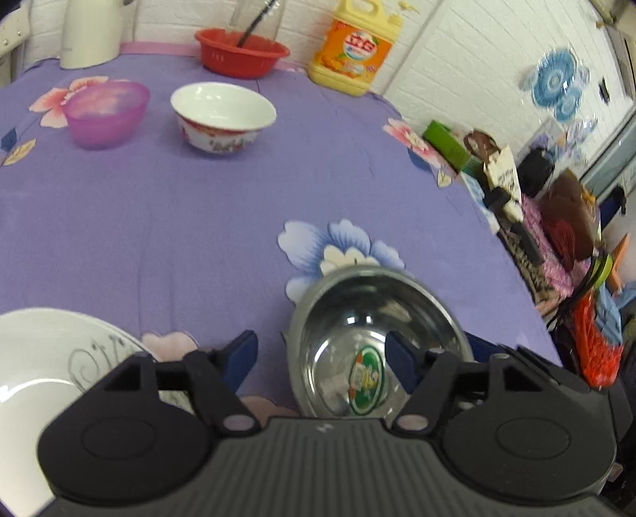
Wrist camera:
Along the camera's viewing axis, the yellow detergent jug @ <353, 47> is 48.7 centimetres out.
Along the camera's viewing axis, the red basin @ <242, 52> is 36.5 centimetres out.
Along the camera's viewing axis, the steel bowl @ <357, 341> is 19.8 centimetres out.
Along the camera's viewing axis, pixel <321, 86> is 56.0 centimetres out.
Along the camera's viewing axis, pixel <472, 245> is 39.2 centimetres out.
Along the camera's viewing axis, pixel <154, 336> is 15.8 centimetres out.
